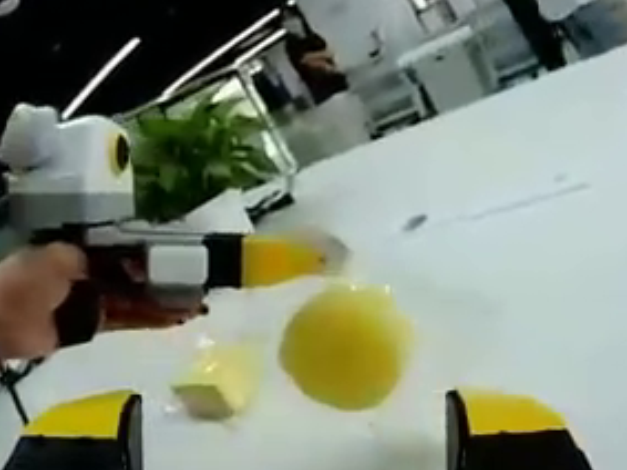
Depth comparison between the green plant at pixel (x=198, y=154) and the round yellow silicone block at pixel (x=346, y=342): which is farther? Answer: green plant
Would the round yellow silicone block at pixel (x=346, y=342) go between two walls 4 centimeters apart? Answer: Nope.
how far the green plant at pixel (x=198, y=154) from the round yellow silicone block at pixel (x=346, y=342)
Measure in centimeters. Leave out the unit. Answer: 69
